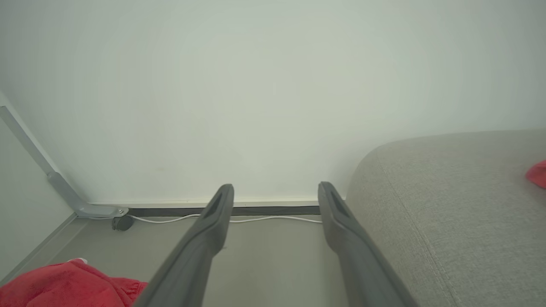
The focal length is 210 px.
- Euclidean point (233, 155)–point (481, 107) (cm): 63.1
- point (130, 230) depth from viewpoint (cm): 76.6
- estimated depth of point (233, 155) (cm): 62.3
- point (438, 108) or point (192, 165) farther away: point (192, 165)
- depth of point (481, 107) (cm): 47.0
- point (131, 62) depth value (cm): 49.7
